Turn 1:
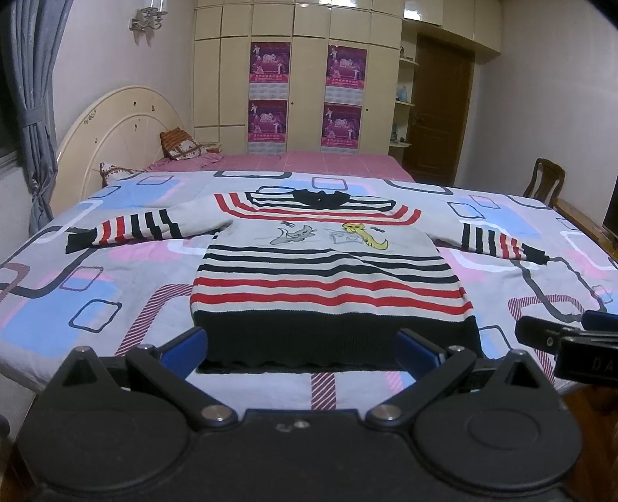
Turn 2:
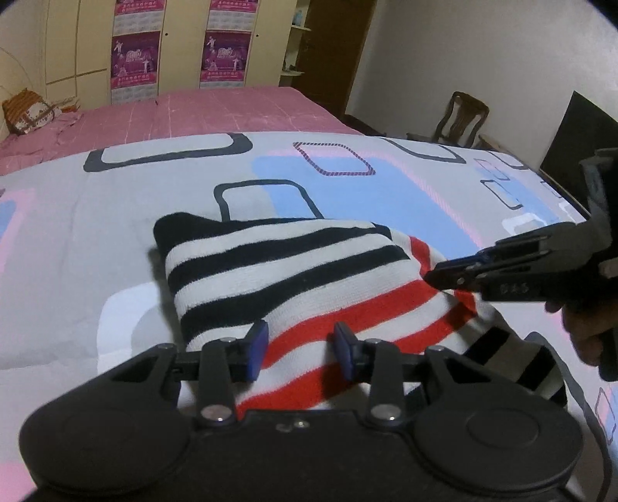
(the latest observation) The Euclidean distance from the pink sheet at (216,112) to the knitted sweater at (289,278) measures 1287 mm.
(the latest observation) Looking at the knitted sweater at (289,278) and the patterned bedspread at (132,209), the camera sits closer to the knitted sweater.
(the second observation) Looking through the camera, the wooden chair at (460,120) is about 2060 mm away.
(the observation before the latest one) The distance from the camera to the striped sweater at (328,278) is 434 mm.
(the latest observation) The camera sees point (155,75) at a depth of 1659 mm.
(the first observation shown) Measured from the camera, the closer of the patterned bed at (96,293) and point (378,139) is the patterned bed at (96,293).
